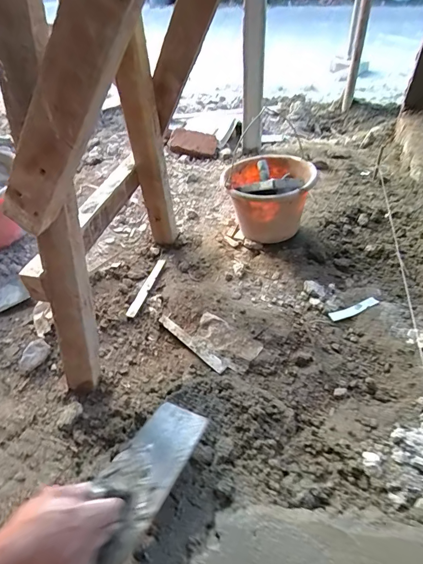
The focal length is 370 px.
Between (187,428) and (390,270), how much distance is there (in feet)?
2.145

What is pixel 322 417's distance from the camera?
0.657m

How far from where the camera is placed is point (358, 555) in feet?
1.506

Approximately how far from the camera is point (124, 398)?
27.23 inches

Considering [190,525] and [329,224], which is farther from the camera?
[329,224]

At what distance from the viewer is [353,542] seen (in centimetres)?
46.9

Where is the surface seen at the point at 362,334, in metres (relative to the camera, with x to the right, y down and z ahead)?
(0.320, 0.110, 0.783)

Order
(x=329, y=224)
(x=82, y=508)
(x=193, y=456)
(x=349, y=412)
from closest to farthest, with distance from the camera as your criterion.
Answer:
(x=82, y=508) < (x=193, y=456) < (x=349, y=412) < (x=329, y=224)

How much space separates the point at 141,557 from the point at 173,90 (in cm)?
76.1

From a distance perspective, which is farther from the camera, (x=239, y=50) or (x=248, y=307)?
(x=239, y=50)

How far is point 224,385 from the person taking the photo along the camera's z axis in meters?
0.682

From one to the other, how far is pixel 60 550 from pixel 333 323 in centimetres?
63.0

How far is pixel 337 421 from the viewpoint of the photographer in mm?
646

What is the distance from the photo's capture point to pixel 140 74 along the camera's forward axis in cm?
66.8

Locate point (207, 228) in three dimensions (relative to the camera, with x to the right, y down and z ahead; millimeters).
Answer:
(-10, -155, 1069)

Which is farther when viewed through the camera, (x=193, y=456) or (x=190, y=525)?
(x=193, y=456)

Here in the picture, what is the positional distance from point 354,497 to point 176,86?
756 mm

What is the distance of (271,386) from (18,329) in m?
0.573

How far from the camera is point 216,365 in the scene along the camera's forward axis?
727 mm

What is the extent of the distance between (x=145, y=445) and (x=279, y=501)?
0.208 m

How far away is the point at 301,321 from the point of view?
0.808m

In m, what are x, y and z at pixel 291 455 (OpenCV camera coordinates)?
(0.132, 0.285, 0.605)

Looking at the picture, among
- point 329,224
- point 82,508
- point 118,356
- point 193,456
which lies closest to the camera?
point 82,508
